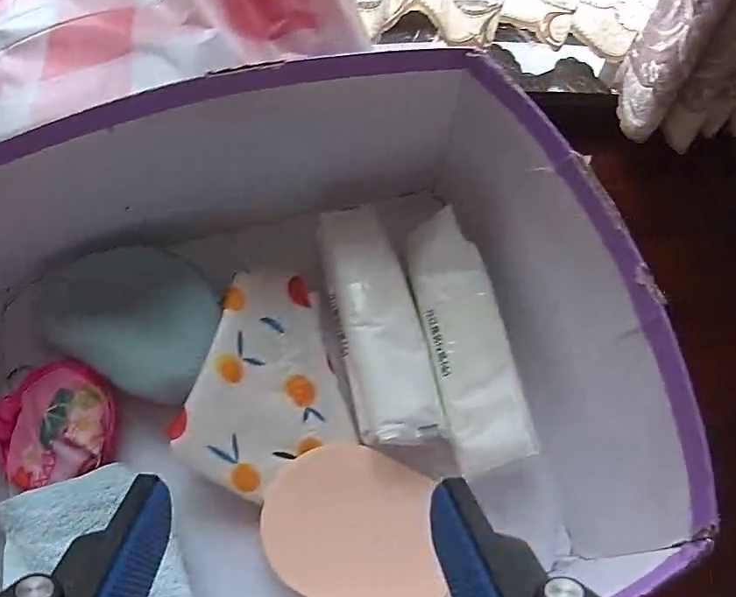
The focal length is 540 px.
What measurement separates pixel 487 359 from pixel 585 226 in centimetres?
8.2

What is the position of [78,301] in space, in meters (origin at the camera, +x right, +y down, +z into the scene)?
(-0.157, -0.001, 0.264)

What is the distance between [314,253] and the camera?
30.6 cm

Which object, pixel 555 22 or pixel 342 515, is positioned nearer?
pixel 342 515

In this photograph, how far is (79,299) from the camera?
0.265 m

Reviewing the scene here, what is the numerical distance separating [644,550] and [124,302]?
0.900 ft

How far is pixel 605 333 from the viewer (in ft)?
0.704

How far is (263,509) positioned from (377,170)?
7.65 inches

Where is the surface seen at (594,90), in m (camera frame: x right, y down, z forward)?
(0.512, -0.466, 1.067)

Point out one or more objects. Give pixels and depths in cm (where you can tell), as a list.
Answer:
- purple box [601, 185]
- pink pouch [58, 425]: 23.1 cm
- peach sponge [351, 544]: 23.0 cm
- orange-print cloth [268, 386]: 25.0 cm

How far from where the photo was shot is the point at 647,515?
18.5 cm

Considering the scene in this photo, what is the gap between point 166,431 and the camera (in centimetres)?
25.3

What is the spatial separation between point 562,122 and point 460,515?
119.5 centimetres

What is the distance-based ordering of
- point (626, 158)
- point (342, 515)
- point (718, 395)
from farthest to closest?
point (626, 158) > point (718, 395) > point (342, 515)

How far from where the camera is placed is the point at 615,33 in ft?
3.238

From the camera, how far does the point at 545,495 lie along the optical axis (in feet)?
0.845

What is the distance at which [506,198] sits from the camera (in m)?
0.267

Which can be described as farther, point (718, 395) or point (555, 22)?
point (555, 22)
